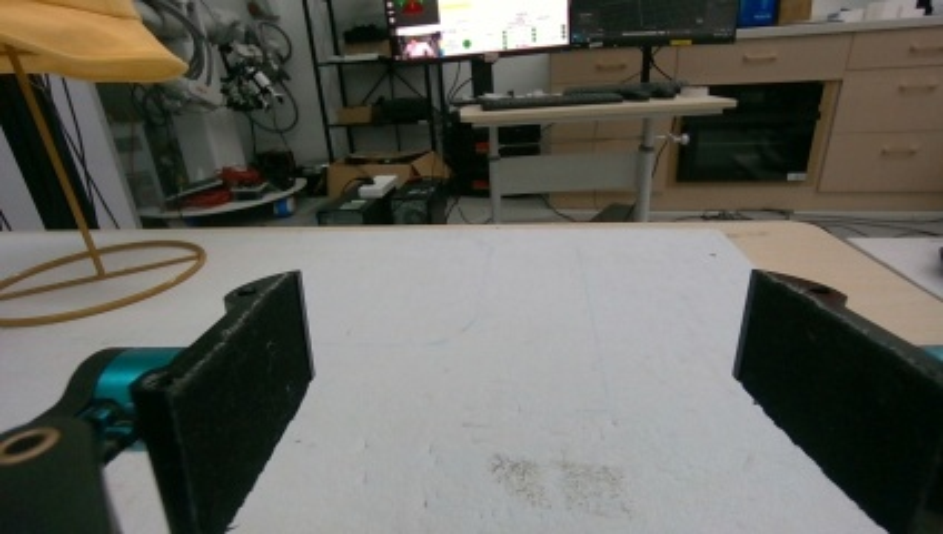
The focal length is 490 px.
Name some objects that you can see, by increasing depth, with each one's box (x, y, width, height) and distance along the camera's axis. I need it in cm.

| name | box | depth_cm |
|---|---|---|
| white standing desk | [0, 222, 943, 312] | 24.1 |
| yellow hat | [0, 0, 187, 82] | 32.9 |
| black keyboard | [478, 91, 145, 20] | 150.7 |
| black keyboard | [563, 80, 122, 20] | 154.9 |
| computer monitor | [383, 0, 186, 60] | 163.4 |
| white standing desk | [460, 96, 276, 126] | 180.6 |
| wooden drawer cabinet | [847, 27, 96, 42] | 205.9 |
| wooden drawer cabinet | [678, 36, 174, 49] | 213.8 |
| wooden drawer cabinet | [834, 67, 109, 64] | 215.0 |
| wooden drawer cabinet | [818, 131, 125, 63] | 225.2 |
| wooden drawer cabinet | [549, 49, 127, 42] | 237.0 |
| cardboard box | [327, 151, 124, 47] | 258.2 |
| cardboard box | [343, 40, 48, 18] | 293.7 |
| cardboard box | [338, 105, 38, 20] | 302.3 |
| black metal shelf | [302, 0, 145, 160] | 316.8 |

